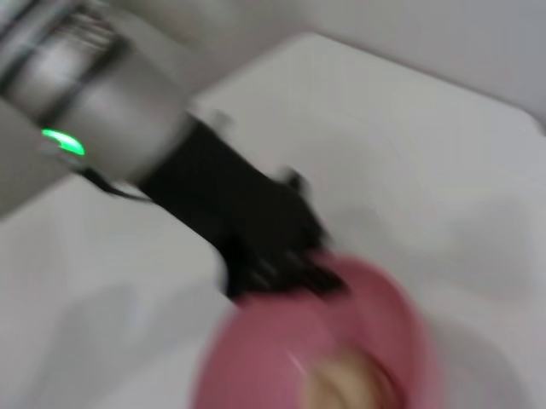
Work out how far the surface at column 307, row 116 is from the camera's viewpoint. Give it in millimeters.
around 589 millimeters
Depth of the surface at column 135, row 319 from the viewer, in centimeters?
around 45.2 centimeters
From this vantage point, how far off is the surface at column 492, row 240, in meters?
around 0.385 meters
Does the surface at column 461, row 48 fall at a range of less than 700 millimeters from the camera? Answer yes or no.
yes
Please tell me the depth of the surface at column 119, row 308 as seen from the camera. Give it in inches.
around 18.4 inches
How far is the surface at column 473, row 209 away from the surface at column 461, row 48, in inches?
around 6.8 inches
